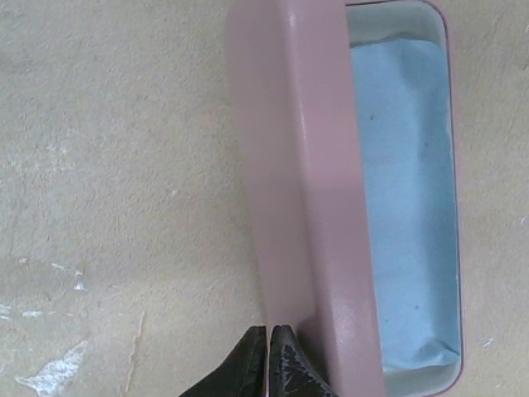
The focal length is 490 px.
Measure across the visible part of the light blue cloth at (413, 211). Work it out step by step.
Physical size ≈ 13.6 cm
Opposite edges: (397, 39), (429, 366)
Size in pixels = √((429 − 397)² + (366 − 39)²) = 329 px
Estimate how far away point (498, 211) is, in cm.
21.5
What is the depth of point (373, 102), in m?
0.19
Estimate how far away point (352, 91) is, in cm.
10.7
